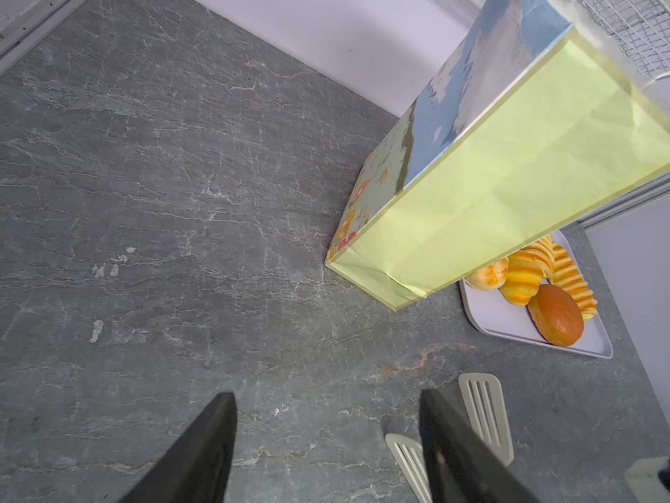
### Depth of point (x=155, y=220) from the viewer, in cm? Tell me briefly.
Estimated at 27.2 cm.

### Depth of point (x=320, y=229) from the viewer, in cm? Tell me briefly.
Estimated at 36.6 cm.

### Depth of point (x=323, y=298) from the viewer, in cm? Tell me briefly.
Estimated at 32.7 cm.

### Depth of point (x=264, y=464) from the viewer, in cm? Tell me briefly.
Estimated at 23.7 cm.

### Depth of point (x=163, y=76) from the viewer, in cm? Tell me briefly.
Estimated at 34.5 cm.

### Depth of point (x=72, y=404) from the viewer, in cm? Tell me briefly.
Estimated at 19.6 cm.

